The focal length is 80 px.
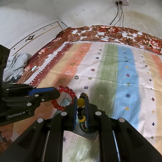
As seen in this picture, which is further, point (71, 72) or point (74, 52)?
point (74, 52)

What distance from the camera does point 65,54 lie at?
569 millimetres

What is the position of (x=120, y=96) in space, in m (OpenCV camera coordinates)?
(0.163, 0.062, 0.280)

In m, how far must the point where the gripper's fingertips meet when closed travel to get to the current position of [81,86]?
0.221

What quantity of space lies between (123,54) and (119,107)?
38.6cm

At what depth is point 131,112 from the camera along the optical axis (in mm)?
221

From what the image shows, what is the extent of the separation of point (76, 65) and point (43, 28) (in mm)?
856

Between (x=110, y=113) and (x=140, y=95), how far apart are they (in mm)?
162

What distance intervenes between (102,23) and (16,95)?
1.124 metres

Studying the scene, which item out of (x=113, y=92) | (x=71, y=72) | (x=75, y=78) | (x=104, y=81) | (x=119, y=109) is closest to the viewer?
(x=119, y=109)

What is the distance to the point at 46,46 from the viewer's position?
2.453 feet

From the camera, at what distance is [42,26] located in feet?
2.453

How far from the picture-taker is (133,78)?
1.031 ft

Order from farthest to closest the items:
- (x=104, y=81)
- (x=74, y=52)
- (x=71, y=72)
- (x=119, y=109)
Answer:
(x=74, y=52)
(x=71, y=72)
(x=104, y=81)
(x=119, y=109)

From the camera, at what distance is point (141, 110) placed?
21.2 cm

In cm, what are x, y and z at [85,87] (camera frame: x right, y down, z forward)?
(2.1, 3.0, 34.0)

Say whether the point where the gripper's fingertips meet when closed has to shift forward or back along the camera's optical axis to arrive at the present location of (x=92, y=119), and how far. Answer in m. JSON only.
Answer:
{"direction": "back", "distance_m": 0.056}

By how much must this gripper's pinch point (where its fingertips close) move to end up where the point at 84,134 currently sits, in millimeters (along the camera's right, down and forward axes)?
(11, 145, 82)

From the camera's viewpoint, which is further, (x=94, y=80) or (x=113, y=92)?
(x=94, y=80)

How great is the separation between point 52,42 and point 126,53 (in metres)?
0.828

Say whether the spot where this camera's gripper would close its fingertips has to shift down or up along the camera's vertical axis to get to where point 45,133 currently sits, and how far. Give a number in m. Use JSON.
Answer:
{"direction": "down", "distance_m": 0.017}

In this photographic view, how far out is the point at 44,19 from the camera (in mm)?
739

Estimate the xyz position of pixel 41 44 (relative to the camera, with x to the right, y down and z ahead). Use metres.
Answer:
(-0.503, -0.461, 0.793)

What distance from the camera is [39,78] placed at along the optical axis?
436 millimetres

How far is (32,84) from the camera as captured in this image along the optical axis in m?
0.407

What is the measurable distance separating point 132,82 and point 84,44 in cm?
50.3

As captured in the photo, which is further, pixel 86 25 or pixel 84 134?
pixel 86 25
